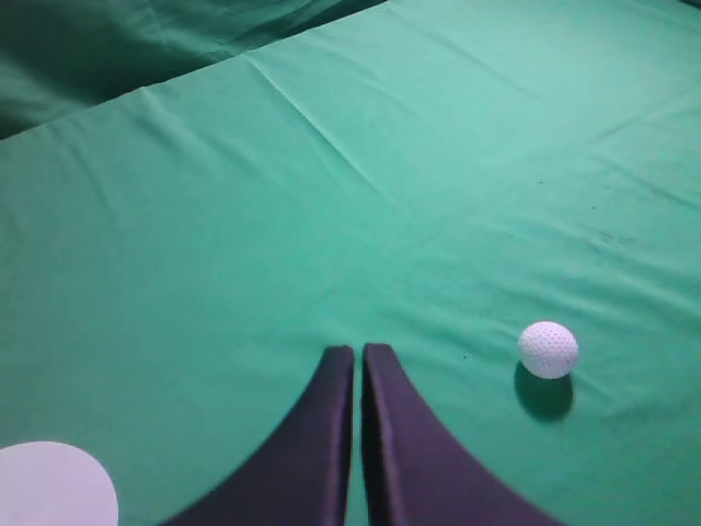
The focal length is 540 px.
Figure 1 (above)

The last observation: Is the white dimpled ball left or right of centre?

right

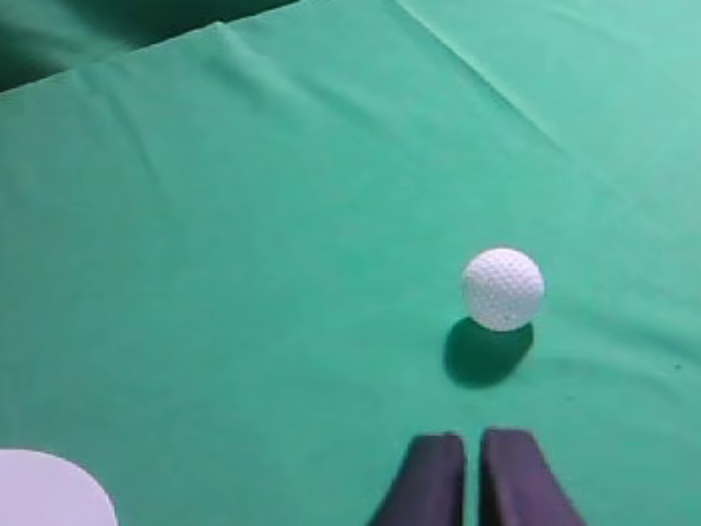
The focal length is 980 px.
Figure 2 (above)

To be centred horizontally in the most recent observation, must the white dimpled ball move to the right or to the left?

left

